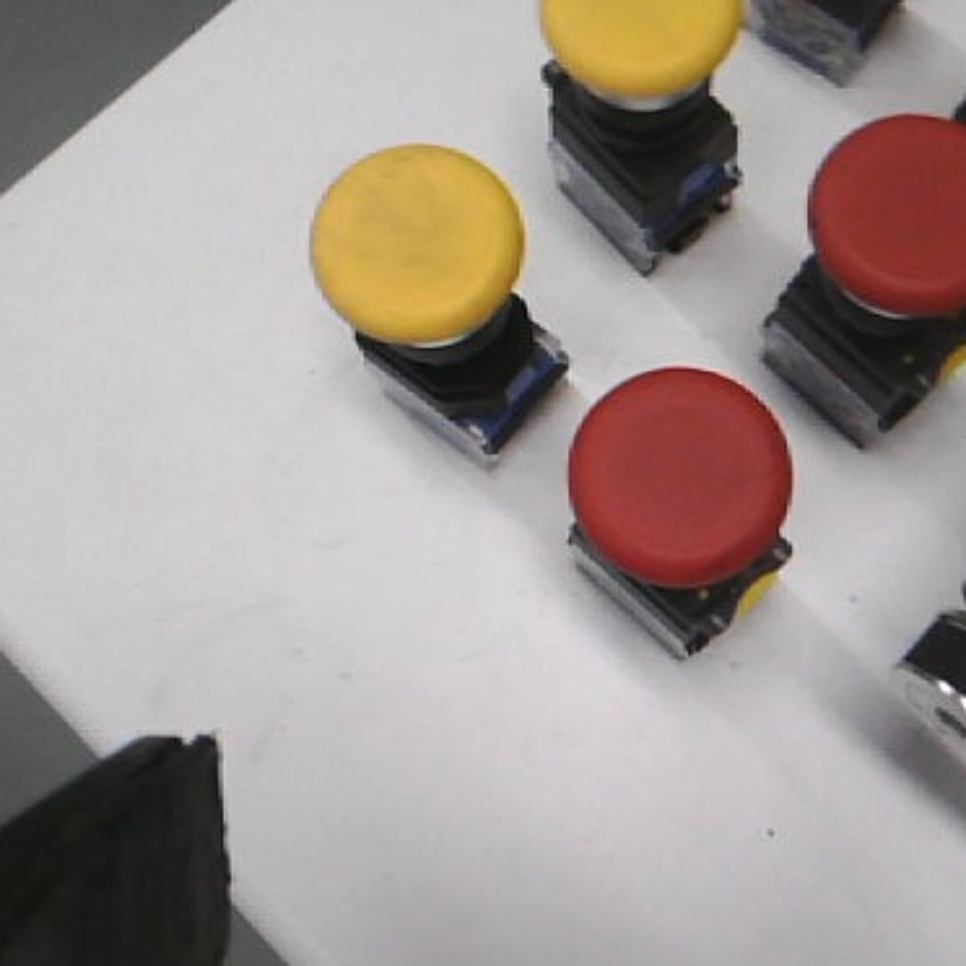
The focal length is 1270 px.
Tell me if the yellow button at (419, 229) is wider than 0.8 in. yes
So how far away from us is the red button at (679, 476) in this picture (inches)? The estimated depth of the red button at (679, 476) from the camera is 8.4 in.
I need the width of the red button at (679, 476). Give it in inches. In reality, the red button at (679, 476) is 1.5 in wide.
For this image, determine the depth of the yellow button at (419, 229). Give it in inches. By my estimate, the yellow button at (419, 229) is 8.9 in from the camera.
